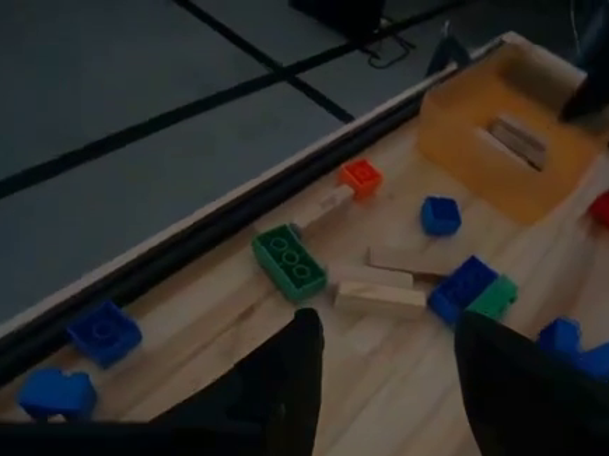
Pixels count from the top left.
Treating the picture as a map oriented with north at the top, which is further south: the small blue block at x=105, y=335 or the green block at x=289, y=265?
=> the small blue block
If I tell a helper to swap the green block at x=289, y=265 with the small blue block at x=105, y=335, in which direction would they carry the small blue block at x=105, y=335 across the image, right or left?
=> right
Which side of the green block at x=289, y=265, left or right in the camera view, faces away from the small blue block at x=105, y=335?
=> right
